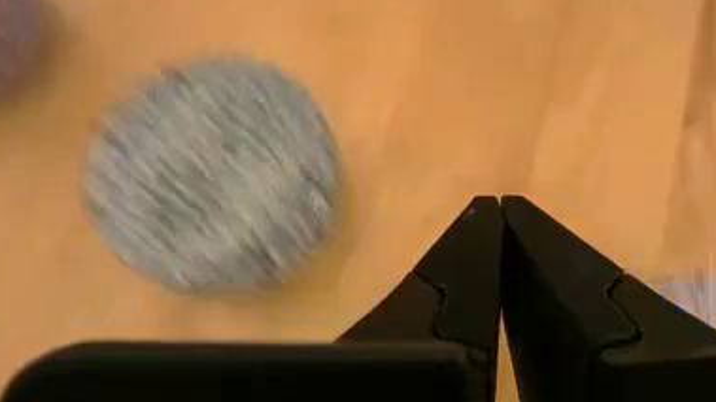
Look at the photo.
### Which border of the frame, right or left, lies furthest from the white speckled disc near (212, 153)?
right

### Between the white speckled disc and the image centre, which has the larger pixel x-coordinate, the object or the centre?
the centre

